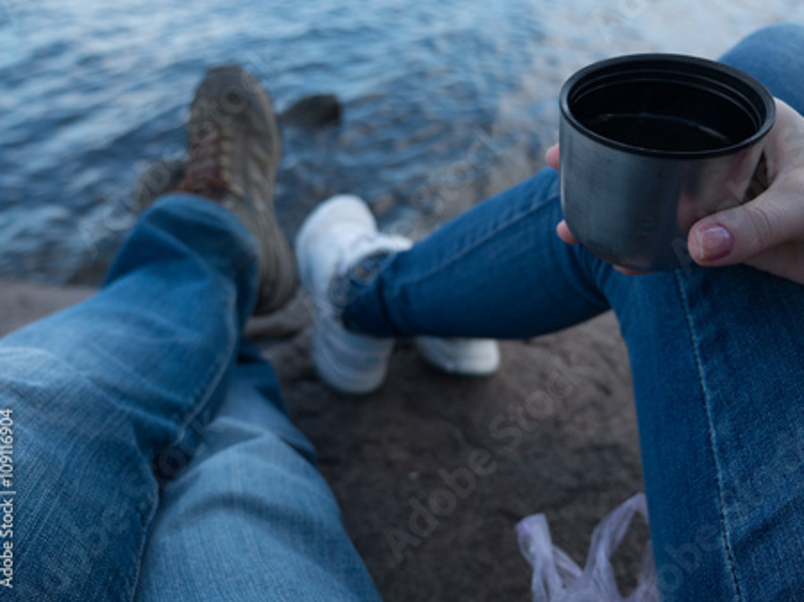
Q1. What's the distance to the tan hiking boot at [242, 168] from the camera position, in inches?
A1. approximately 37.4 inches

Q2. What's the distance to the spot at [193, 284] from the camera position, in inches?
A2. approximately 28.0 inches

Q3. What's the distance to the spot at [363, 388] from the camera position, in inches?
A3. approximately 33.0 inches

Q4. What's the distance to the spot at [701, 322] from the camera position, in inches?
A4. approximately 21.9 inches

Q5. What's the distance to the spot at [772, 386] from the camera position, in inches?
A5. approximately 20.9 inches

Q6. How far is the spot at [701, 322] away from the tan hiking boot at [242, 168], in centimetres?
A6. approximately 52.3 centimetres

